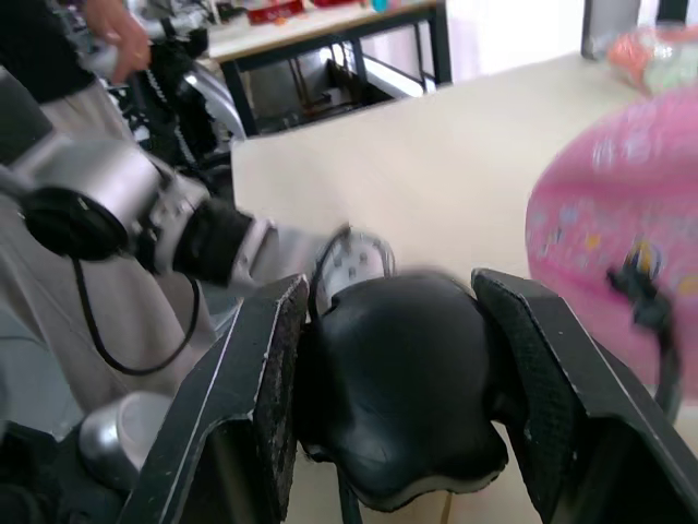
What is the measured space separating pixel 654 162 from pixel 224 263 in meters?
0.253

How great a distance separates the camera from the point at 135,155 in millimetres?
285

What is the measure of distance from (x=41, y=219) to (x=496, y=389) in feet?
0.950

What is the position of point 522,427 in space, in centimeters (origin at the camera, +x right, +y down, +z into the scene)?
(3.0, 2.9, 7.2)

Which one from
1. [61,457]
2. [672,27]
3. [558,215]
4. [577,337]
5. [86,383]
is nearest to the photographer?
[577,337]

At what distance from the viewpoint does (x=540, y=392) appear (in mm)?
67

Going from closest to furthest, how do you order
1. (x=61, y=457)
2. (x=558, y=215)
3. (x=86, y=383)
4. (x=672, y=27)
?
(x=558, y=215)
(x=61, y=457)
(x=672, y=27)
(x=86, y=383)

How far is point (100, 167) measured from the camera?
10.56 inches

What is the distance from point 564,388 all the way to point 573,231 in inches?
8.02

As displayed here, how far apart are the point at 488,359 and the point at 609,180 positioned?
191 millimetres

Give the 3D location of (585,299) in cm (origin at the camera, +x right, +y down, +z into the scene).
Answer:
(14.0, 2.5, 24.8)

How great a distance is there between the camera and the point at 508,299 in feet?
0.261

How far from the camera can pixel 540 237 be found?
261 mm

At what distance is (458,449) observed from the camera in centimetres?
6.7

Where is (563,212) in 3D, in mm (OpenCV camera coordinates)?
(123, -26, 241)

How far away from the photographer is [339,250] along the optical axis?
293 mm

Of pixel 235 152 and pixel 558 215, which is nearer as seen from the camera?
pixel 558 215

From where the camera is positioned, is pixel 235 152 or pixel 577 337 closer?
pixel 577 337

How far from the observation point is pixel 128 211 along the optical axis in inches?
10.70

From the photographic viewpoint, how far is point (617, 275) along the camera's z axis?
0.697ft

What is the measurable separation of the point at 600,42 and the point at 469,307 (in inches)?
35.03

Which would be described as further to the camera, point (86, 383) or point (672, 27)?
point (86, 383)
